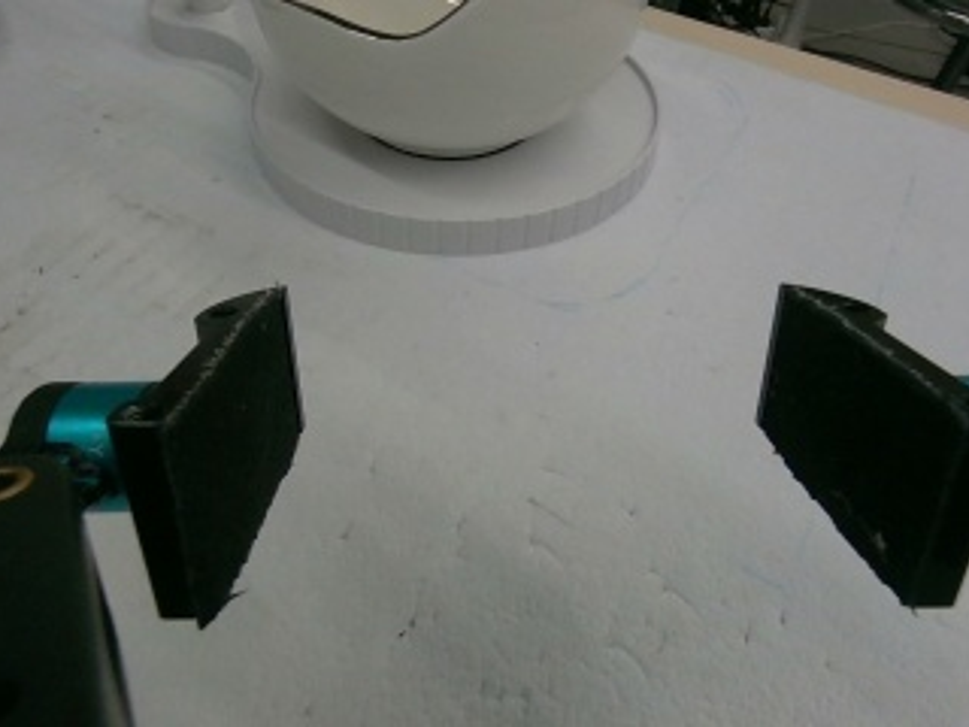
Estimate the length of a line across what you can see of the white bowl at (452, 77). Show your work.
Actual size ≈ 10.0 cm
Edges: (295, 78), (604, 78)
Size in pixels = 604 - 295 = 309 px
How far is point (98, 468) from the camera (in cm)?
7.8
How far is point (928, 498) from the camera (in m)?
0.07
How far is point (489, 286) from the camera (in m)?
0.22
